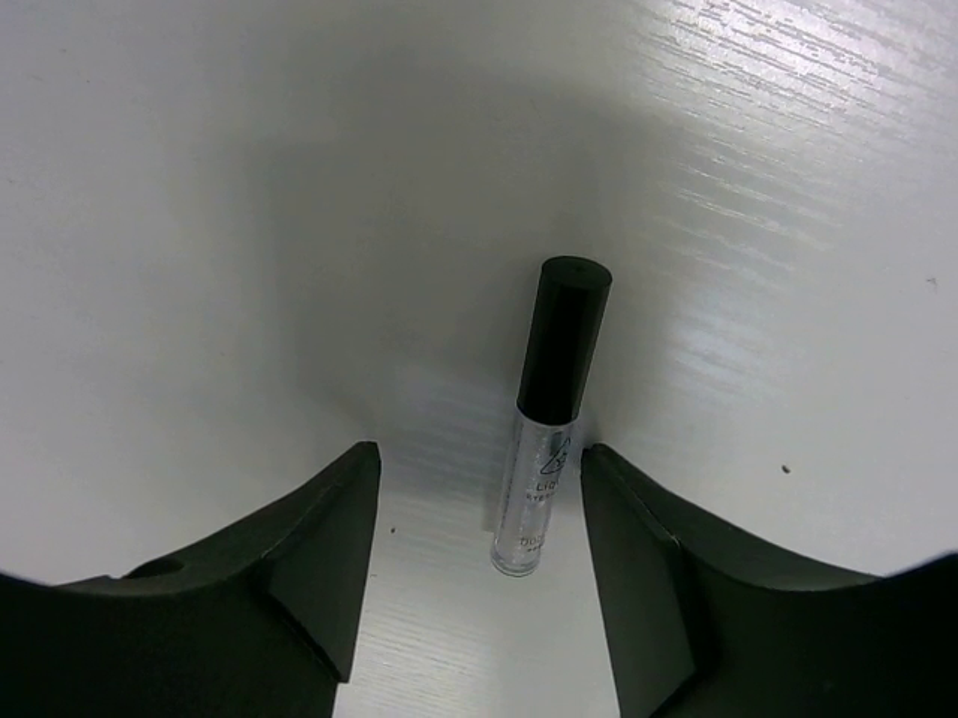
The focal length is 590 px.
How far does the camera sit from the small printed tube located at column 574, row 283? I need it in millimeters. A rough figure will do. approximately 110 mm
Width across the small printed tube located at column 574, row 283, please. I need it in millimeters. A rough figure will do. approximately 12 mm
